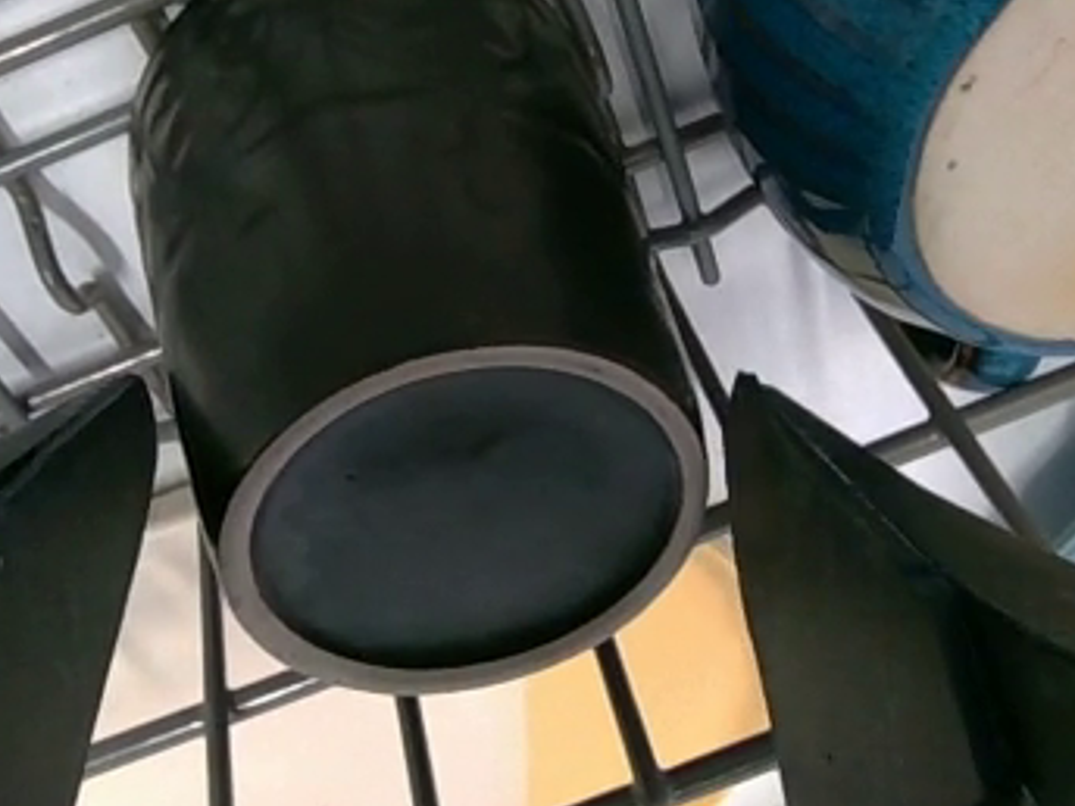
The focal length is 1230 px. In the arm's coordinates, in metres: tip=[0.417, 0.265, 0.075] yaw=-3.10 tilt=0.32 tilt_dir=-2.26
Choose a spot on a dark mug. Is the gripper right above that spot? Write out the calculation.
Dark mug: pixel (435, 413)
Spot straight below the gripper: (433, 404)
Offset right in the image ≈ -0.004 m
Offset up in the image ≈ 0.025 m
Image right, in the arm's axes = (cos(yaw), sin(yaw)) = (cos(-3.10), sin(-3.10)) = (-0.999, -0.042)
Image up, in the arm's axes = (-sin(yaw), cos(yaw)) = (0.042, -0.999)
Move = offset right × image right + offset up × image up = -0.004 × (-0.999, -0.042) + 0.025 × (0.042, -0.999) = (0.005, -0.025) m
Target = tip + move = (0.417, 0.265) + (0.005, -0.025) = (0.422, 0.240) m
Length of the move = √(0.005² + (-0.025)²) = 0.025 m
Lined up (within 0.02 m)? 0.025 ≥ 0.02, so no
